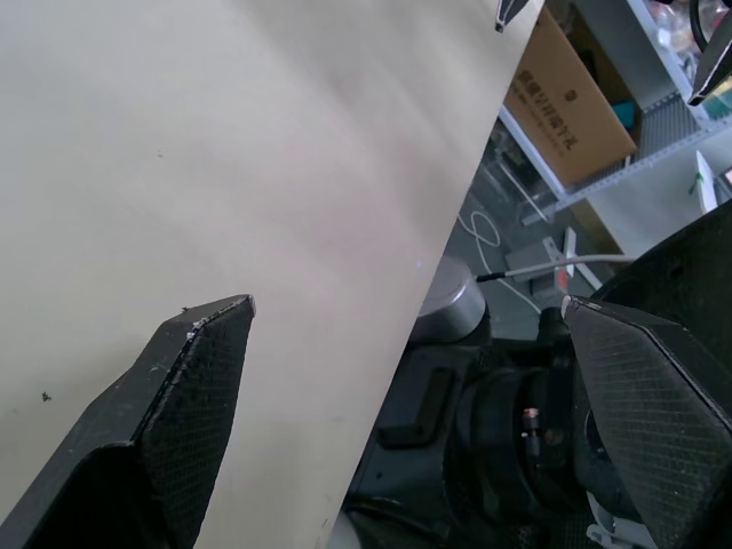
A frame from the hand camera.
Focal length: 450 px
1. the surface at (448, 374) further than 15 centimetres from cam
yes
2. In this picture, how far from the camera is the surface at (357, 386), in centimetres? A rough figure will do. Digits only.
13
3. Which is closer to where the photo was taken from, the surface at (73, 364) or the surface at (681, 422)?
surface at (681, 422)
4. What's the z-distance of the surface at (365, 279) from the camera, in centimetres? A rough figure will do. Digits only.
15
5. What's the distance between the surface at (365, 279) and the surface at (228, 301), in centimetres? A rough figure will do. Digits only.
7
